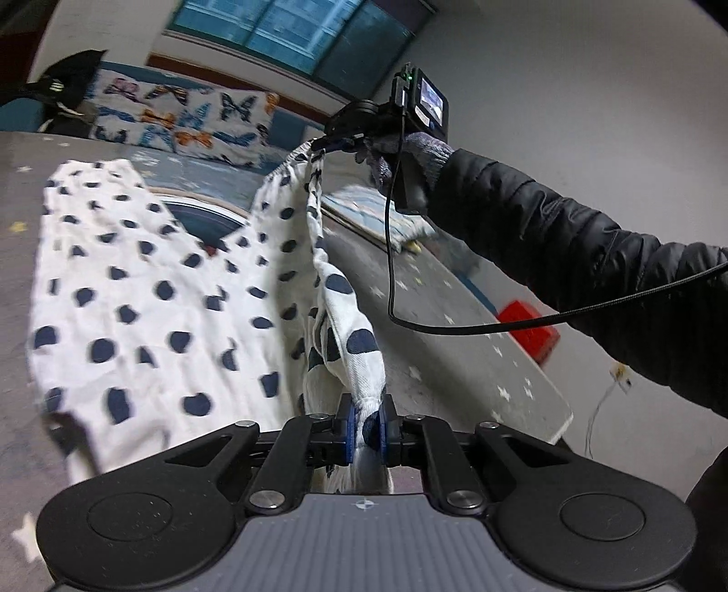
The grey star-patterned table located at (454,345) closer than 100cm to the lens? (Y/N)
Y.
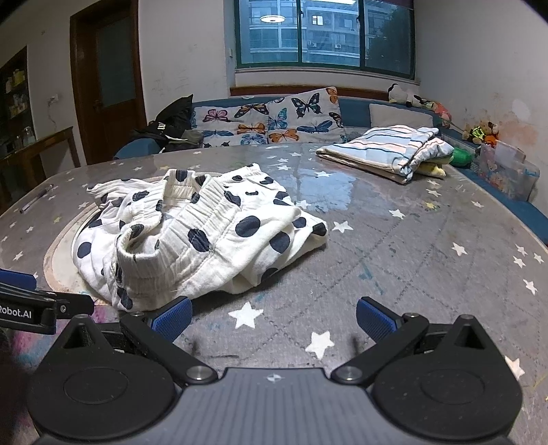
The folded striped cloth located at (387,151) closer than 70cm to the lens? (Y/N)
Y.
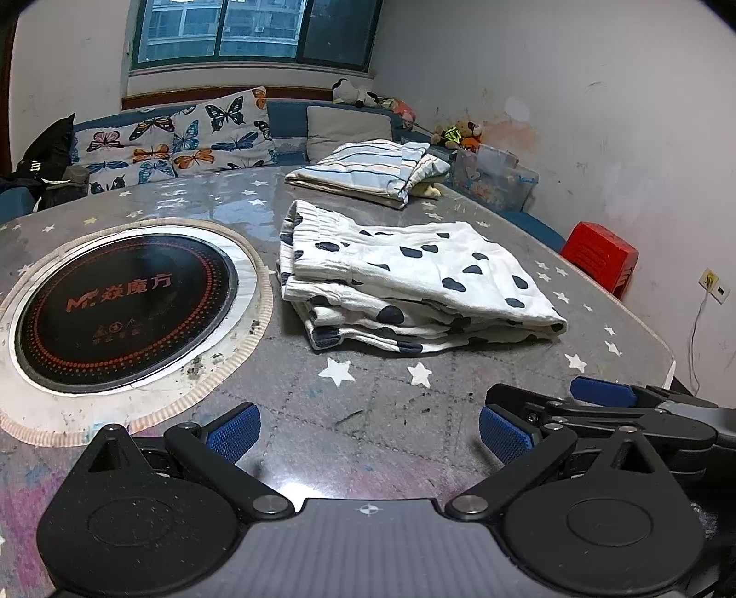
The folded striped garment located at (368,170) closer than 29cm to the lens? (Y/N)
N.
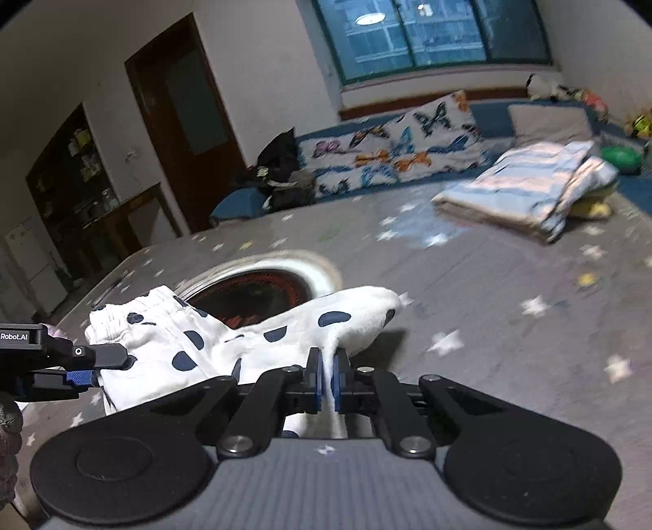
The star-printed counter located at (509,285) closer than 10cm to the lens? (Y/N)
N.
